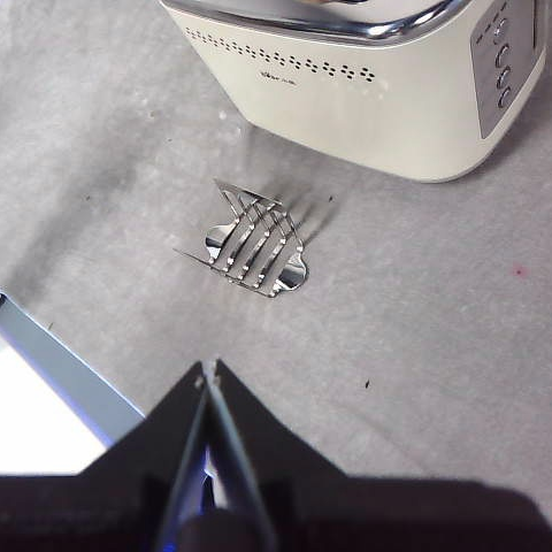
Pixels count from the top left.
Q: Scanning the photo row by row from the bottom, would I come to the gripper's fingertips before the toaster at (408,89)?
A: yep
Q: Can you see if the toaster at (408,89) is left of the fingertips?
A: nope
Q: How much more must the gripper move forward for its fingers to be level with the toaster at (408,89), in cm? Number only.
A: 23
